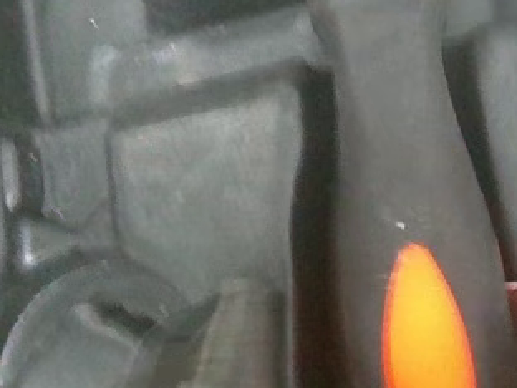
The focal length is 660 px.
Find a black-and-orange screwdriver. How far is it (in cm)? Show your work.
Pixel: (431, 347)
Endpoints: (335, 227), (487, 212)
Apparent span = sqrt((487 - 335)^2 + (227 - 212)^2) = 153 px
Physical span ≈ 1.9 cm
Distance from the camera = focal length * physical span / apparent span = 660 * 1.9 / 153 = 8.2 cm
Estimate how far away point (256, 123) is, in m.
0.104
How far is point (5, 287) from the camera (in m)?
0.118
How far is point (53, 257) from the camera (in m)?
0.118
